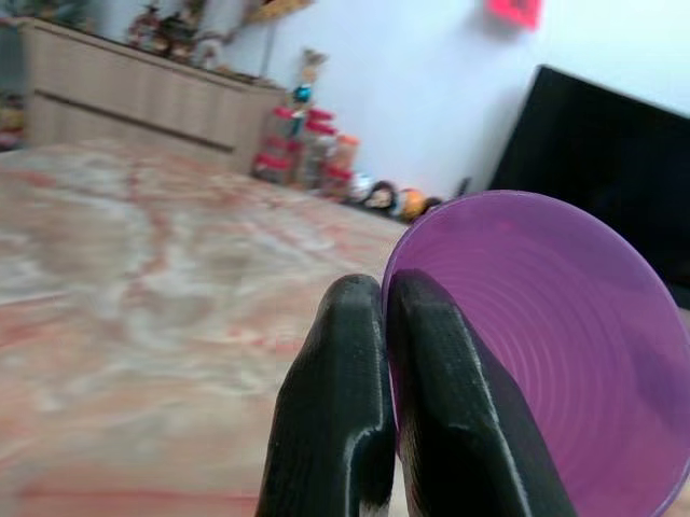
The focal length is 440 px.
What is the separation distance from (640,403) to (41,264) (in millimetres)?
452

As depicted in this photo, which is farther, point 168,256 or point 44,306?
point 168,256

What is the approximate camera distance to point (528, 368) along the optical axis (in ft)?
0.42

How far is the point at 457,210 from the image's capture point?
11.6 cm

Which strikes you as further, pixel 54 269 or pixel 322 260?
pixel 322 260

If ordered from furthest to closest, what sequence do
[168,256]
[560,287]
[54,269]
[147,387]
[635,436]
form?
[168,256] > [54,269] > [147,387] > [560,287] > [635,436]

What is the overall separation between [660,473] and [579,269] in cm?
5.1

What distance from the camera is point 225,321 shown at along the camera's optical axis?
0.40 metres

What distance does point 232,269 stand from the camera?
19.62 inches

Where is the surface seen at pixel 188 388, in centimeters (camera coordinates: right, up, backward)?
(-11.4, -9.1, -30.9)

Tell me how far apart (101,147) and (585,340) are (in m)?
0.94

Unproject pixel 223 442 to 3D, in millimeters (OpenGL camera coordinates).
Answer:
(-79, -115, -275)

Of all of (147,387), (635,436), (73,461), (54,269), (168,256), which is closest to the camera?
(635,436)

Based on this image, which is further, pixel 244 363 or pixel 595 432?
pixel 244 363

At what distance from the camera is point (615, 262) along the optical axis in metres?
0.12

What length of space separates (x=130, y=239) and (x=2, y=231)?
114 millimetres

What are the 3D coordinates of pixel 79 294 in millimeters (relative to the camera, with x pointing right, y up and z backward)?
(-229, -30, -370)

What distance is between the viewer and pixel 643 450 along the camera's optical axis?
0.325ft

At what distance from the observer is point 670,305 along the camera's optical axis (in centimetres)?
10.8

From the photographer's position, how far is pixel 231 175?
898 millimetres

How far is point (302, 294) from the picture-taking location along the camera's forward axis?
493 mm

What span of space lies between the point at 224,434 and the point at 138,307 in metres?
0.16
